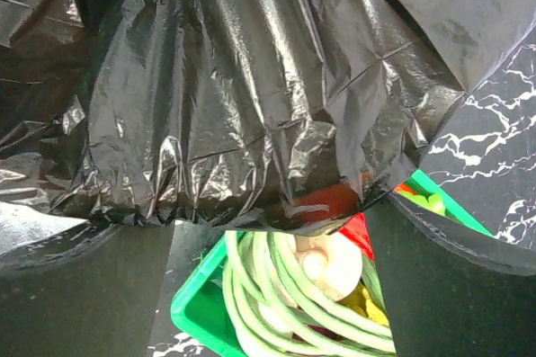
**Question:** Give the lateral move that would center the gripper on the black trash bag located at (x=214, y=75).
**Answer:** I'd say 0.6 inches to the left.

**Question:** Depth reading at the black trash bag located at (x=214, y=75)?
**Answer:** Around 4.0 inches.

